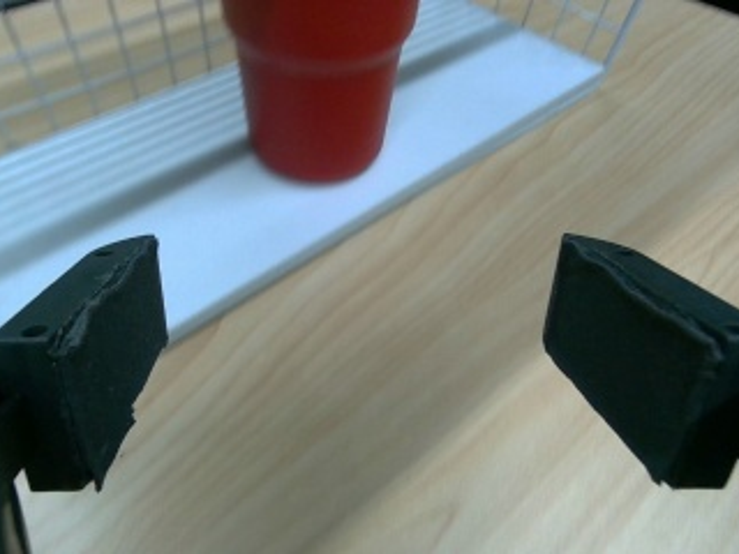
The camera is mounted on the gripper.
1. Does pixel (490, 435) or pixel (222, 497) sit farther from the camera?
pixel (490, 435)
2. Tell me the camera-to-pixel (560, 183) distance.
about 0.296 metres
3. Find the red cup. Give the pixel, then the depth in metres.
(324, 79), 0.214 metres
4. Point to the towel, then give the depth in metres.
no towel in view
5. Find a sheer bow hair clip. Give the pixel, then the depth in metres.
not visible
